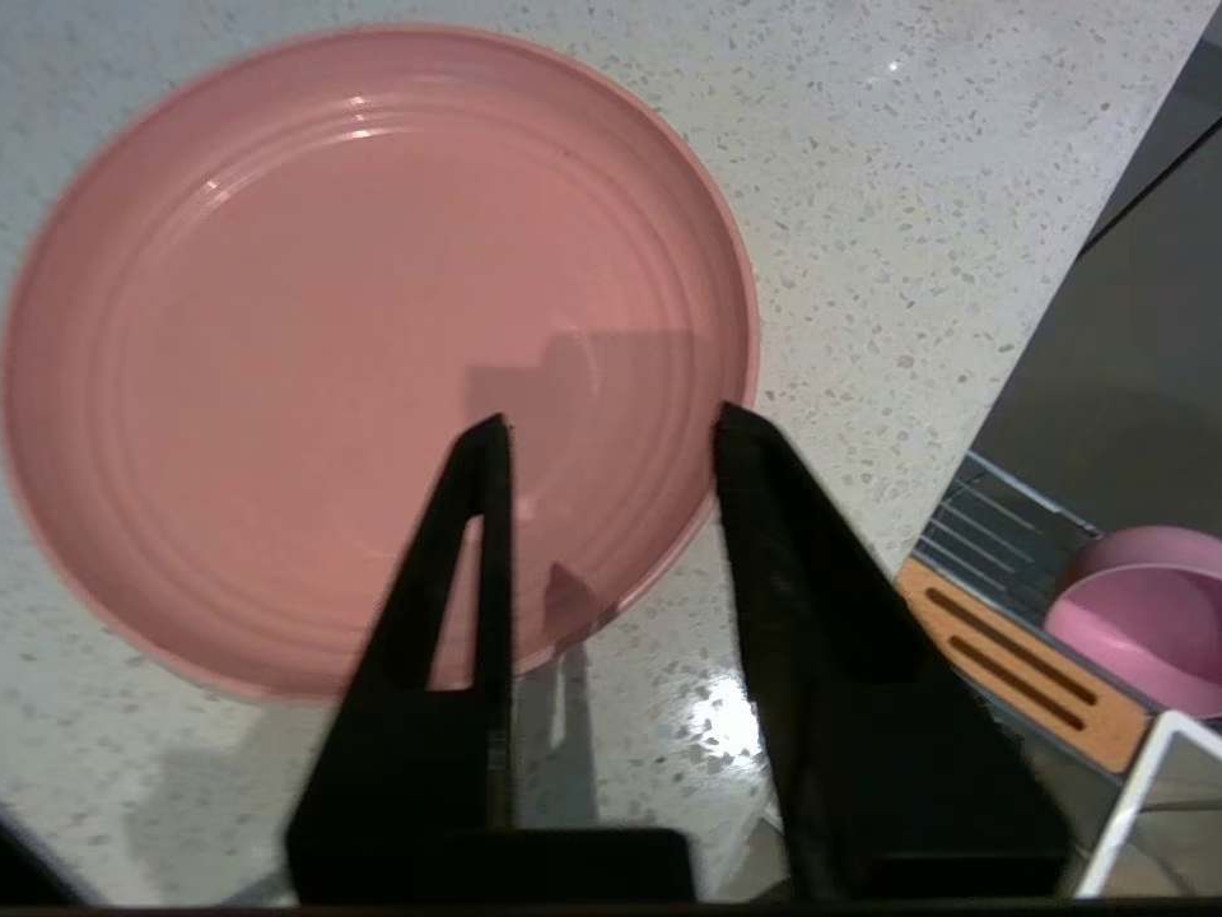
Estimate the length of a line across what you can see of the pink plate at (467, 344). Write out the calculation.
True size ≈ 19.7 cm
Opposite edges: (0, 412), (754, 303)
Apparent size = sqrt((754 - 0)^2 + (412 - 303)^2) = 762 px
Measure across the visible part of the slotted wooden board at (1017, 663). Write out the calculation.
True size ≈ 4.0 cm
Opposite edges: (997, 695), (1036, 635)
Apparent size = sqrt((1036 - 997)^2 + (695 - 635)^2) = 72 px
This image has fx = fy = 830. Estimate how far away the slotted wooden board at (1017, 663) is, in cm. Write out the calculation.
Distance = focal length * true size / apparent size = 830 * 4.0 / 72 = 46.1 cm
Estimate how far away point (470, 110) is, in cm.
25.6
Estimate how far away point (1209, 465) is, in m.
0.54
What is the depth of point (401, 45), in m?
0.25
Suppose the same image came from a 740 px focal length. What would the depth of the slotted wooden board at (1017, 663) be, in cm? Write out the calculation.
Distance = focal length * true size / apparent size = 740 * 4.0 / 72 = 41.1 cm
